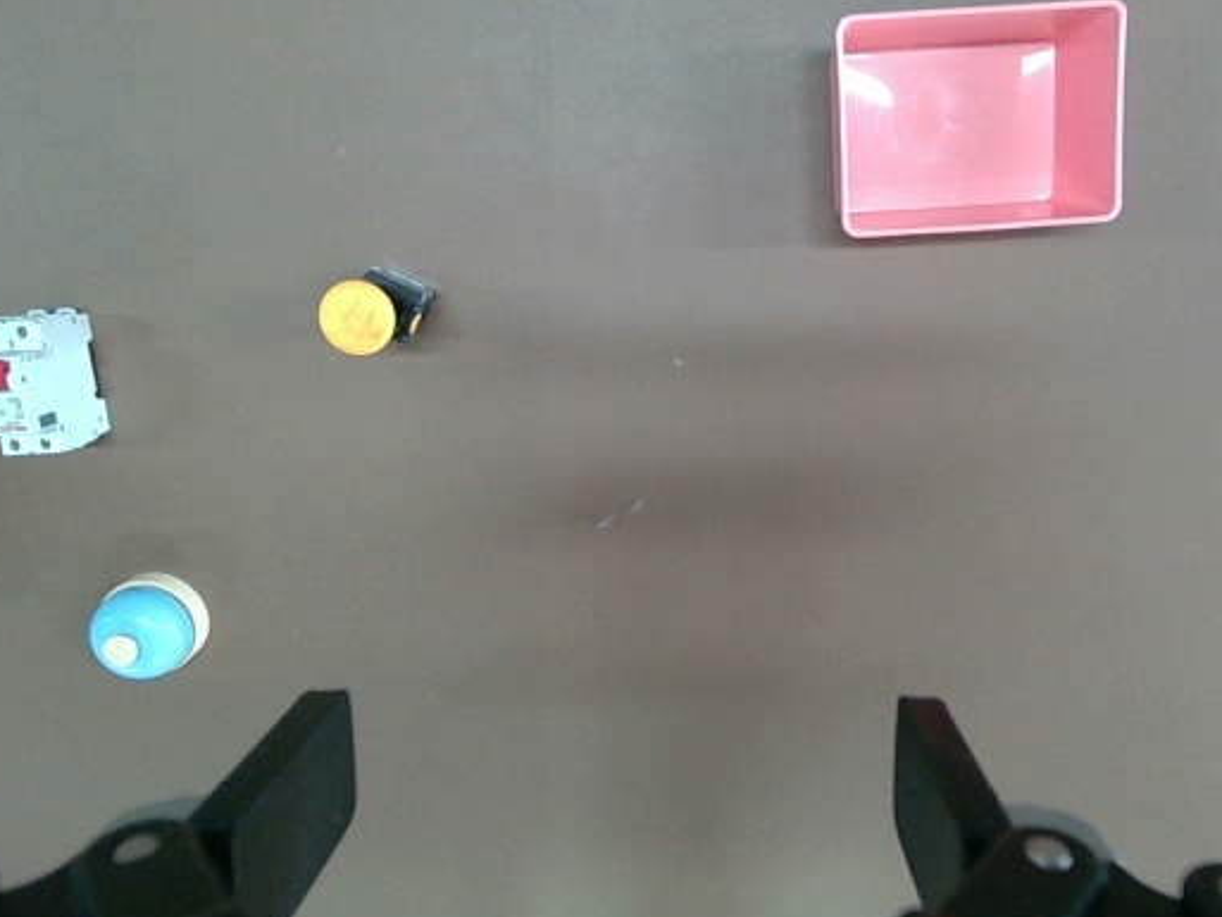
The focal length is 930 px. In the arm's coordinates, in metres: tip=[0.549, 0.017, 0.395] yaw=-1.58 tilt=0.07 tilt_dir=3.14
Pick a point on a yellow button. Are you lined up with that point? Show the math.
Yellow button: at (360, 315)
Where the gripper would land: (669, 363)
Error right in the picture ≈ -0.156 m
Error up in the picture ≈ 0.040 m
Picture right, in the arm's axes = (cos(yaw), sin(yaw)) = (cos(-1.58), sin(-1.58)) = (-0.009, -1.000)
Picture up, in the arm's axes = (-sin(yaw), cos(yaw)) = (1.000, -0.009)
Move = error right × picture right + error up × picture up = -0.156 × (-0.009, -1.000) + 0.040 × (1.000, -0.009) = (0.041, 0.156) m
New position = tip + move = (0.549, 0.017) + (0.041, 0.156) = (0.590, 0.173) m
Length of the move = √(0.041² + 0.156²) = 0.161 m
Lined up (within 0.02 m)? 0.161 ≥ 0.02, so no
